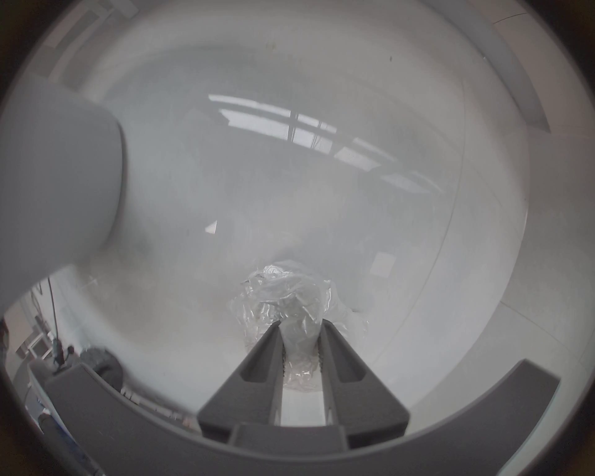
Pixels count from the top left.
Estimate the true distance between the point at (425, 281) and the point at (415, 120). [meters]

0.196

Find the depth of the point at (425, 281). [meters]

0.173

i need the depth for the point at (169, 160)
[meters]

0.113

